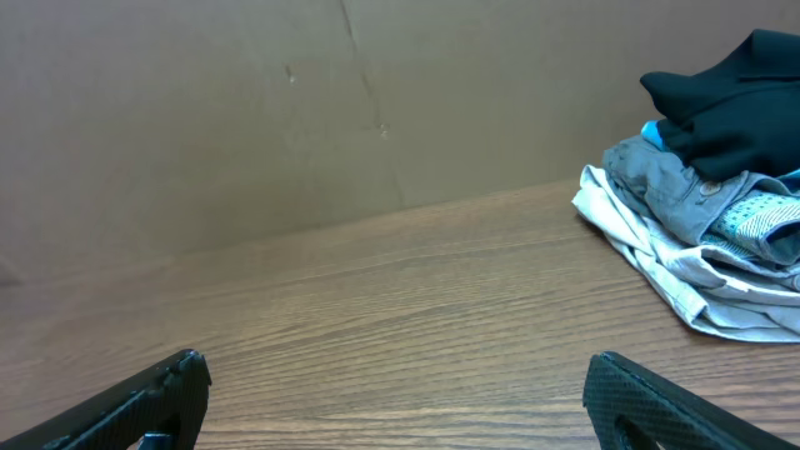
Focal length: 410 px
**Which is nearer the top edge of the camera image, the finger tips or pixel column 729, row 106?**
Pixel column 729, row 106 is closer to the top edge than the finger tips.

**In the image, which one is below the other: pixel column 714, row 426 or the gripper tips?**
Pixel column 714, row 426 appears below the gripper tips in the image.

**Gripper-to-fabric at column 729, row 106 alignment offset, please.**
Slide 285 millimetres to the right and 19 millimetres up.

